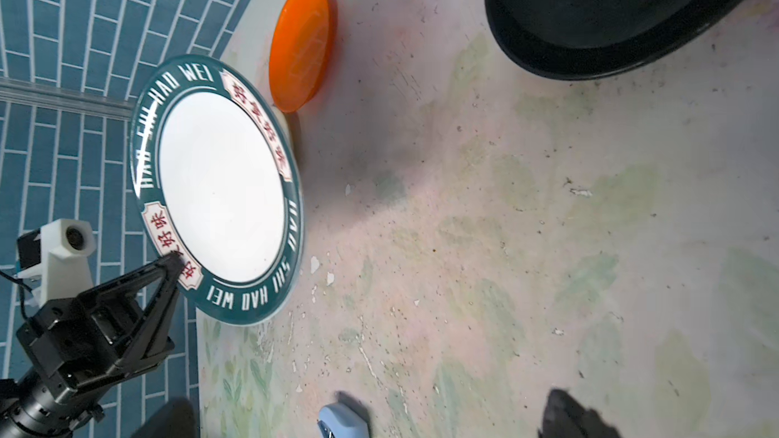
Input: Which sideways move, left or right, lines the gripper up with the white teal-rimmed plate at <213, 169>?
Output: left
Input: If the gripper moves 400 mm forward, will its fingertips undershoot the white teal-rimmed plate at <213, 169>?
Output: no
